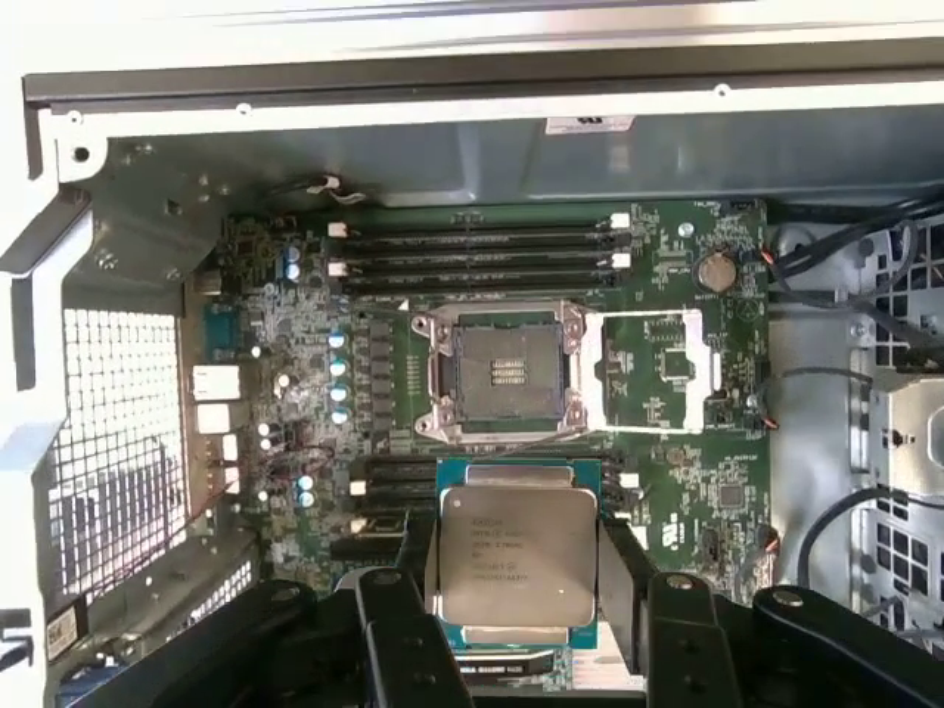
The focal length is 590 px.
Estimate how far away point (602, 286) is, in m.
0.314
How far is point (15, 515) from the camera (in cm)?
17.3
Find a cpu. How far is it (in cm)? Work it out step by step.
Pixel: (516, 555)
Edge pixels: (511, 645), (514, 461)
Apparent span = √((514 − 511)² + (645 − 461)²) = 184 px
Real span ≈ 5.0 cm
Depth = focal length × real span / apparent span = 590 × 5.0 / 184 = 16.0 cm
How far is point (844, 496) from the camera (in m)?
0.336
